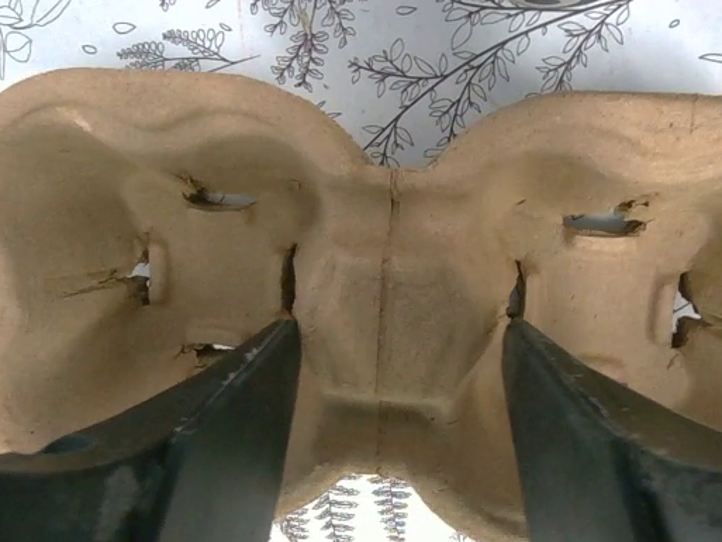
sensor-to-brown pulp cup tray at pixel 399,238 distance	129 mm
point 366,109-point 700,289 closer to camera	point 700,289
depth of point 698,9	163 mm
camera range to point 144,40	190 mm
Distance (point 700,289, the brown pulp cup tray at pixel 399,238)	83 mm
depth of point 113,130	137 mm
